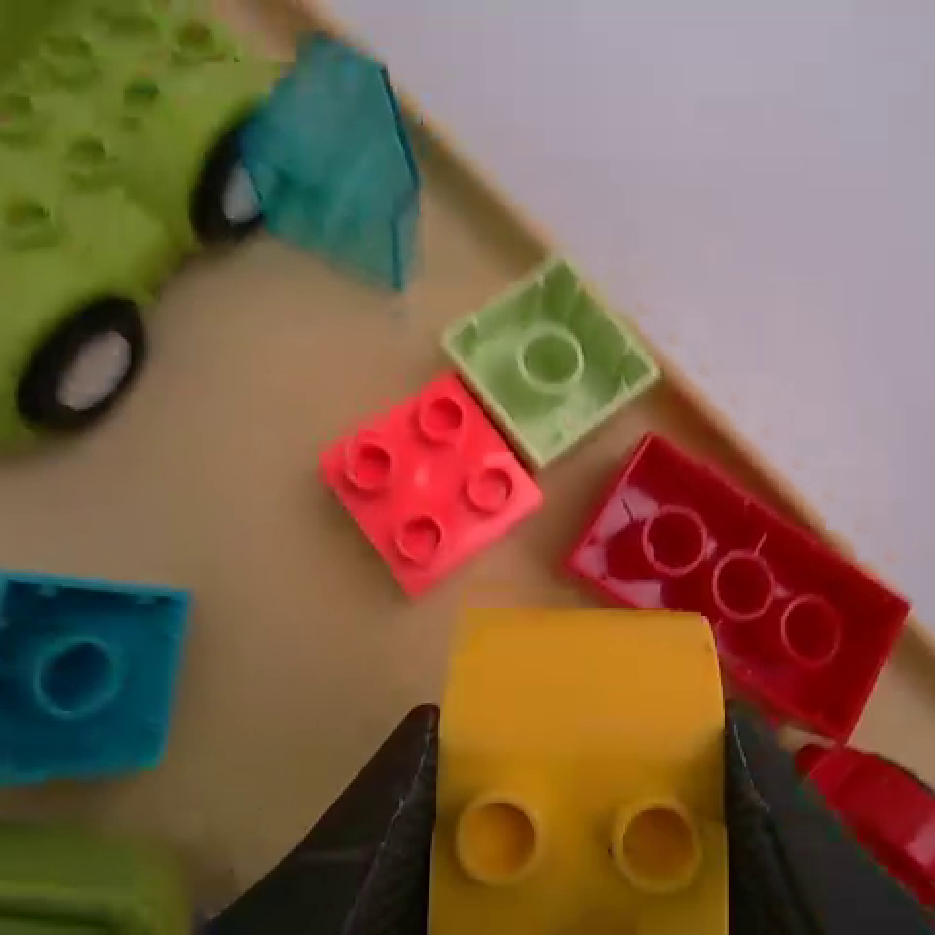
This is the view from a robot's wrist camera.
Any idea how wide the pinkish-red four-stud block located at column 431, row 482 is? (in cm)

Approximately 3.2 cm

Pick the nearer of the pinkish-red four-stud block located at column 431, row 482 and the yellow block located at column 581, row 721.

The yellow block

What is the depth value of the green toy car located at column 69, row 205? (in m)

Approximately 0.141 m

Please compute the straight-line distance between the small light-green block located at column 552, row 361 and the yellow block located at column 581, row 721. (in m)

Approximately 0.089 m

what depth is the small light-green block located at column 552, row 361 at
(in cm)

Approximately 15.8 cm

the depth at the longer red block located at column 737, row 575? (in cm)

Approximately 15.4 cm

